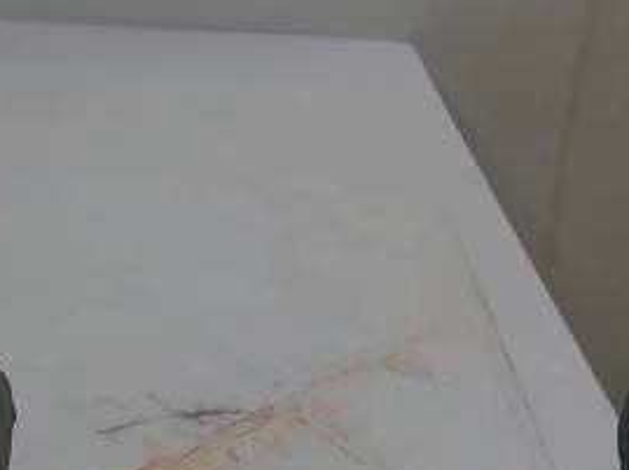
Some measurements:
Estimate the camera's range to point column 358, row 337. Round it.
13 inches
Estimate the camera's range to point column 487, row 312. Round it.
14 inches
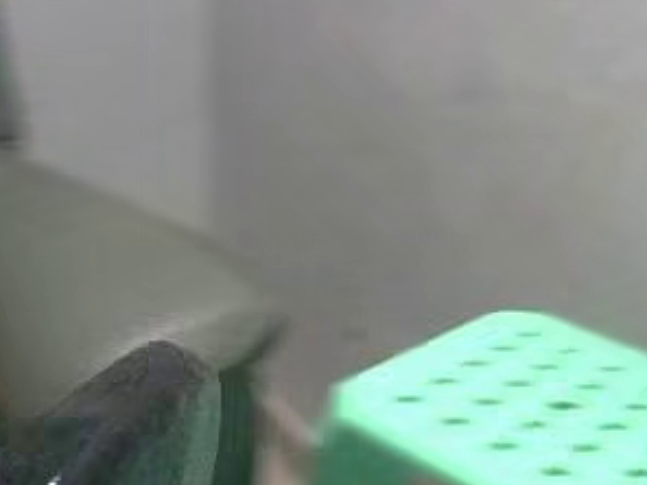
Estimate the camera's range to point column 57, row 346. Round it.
31 inches
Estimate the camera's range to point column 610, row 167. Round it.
33 inches
